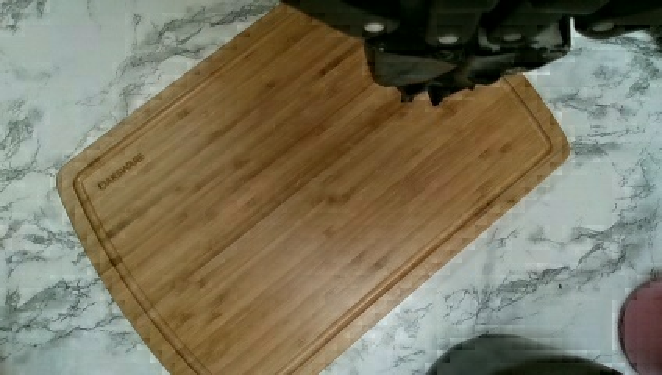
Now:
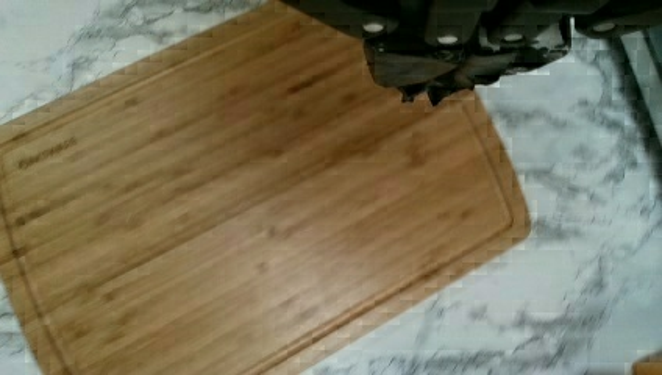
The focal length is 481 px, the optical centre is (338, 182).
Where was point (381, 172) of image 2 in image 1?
[418, 126]
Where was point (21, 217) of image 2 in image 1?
[110, 230]
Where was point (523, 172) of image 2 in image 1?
[551, 100]
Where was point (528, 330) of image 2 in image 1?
[587, 242]
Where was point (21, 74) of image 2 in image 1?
[83, 110]
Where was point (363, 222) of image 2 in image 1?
[411, 174]
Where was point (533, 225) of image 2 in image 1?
[571, 146]
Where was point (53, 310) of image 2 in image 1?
[156, 304]
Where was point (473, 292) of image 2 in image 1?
[528, 219]
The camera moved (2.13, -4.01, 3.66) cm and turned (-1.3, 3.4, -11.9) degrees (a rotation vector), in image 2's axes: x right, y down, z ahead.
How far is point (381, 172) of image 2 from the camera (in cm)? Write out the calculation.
Same point in image 1: (418, 126)
Lens distortion: small
Without the rotation = (418, 126) rotated by (1.3, -3.4, 11.9) degrees = (400, 130)
Parallax in y = 130 − 172 = -42 px
Pixels from centre = 130 − 182 = -52 px
Depth = (focal length × move down − pixels from centre × move ahead) ÷ parallax = (481 × (-4.01) − (-52) × 3.66) ÷ (-42) = (-1928.81 − (-190.32)) ÷ (-42) = -1738.49 ÷ (-42) = 41.4 cm
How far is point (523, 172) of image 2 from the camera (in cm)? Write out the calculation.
Same point in image 1: (551, 100)
Lens distortion: small
Without the rotation = (551, 100) rotated by (1.3, -3.4, 11.9) degrees = (531, 133)
Parallax in y = 133 − 172 = -39 px
Pixels from centre = 133 − 182 = -49 px
Depth = (focal length × move down − pixels from centre × move ahead) ÷ parallax = (481 × (-4.01) − (-49) × 3.66) ÷ (-39) = (-1928.81 − (-179.34)) ÷ (-39) = -1749.47 ÷ (-39) = 44.9 cm
